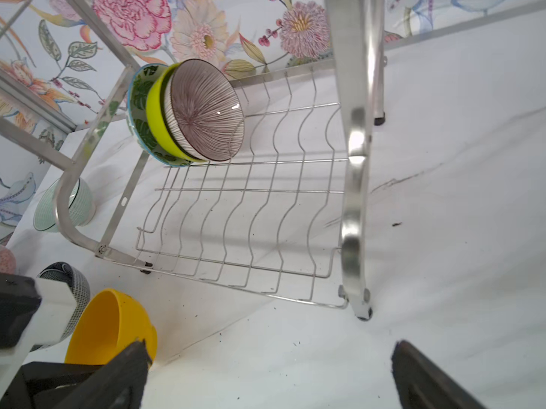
Input: In the wrist camera, up or down from the end effector centerline, how far is the lime green bowl at (x=154, y=103) (cm)?
Output: up 6.3 cm
Input: How far am I from the dish rack at (x=304, y=180), measured at the fingertips (cm)?
Output: about 26.6 cm
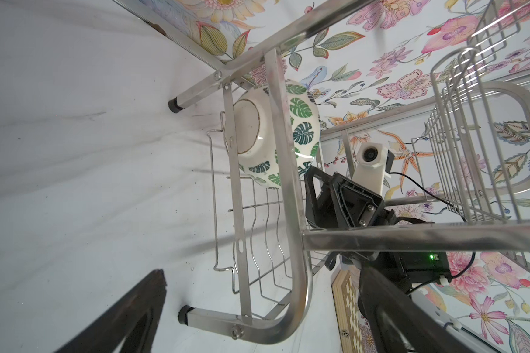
Input: In the wrist camera, up or down from the end effector centerline, how far is the dish rack at (x=487, y=232) (cm)?
Output: up 1.4 cm
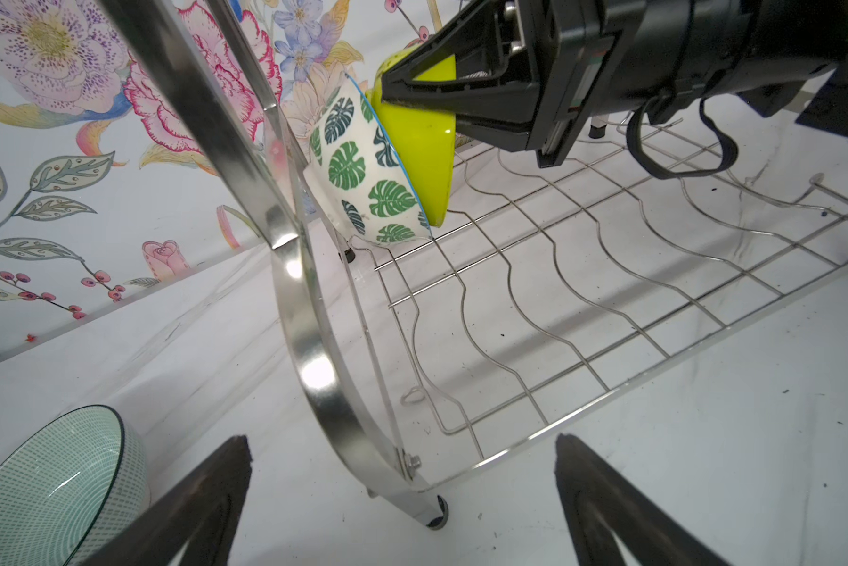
Input: In the wrist camera, up or down from the end effector centerline, how far is the leaf-print white bowl at (x=355, y=175) (cm)?
Output: up 5.3 cm
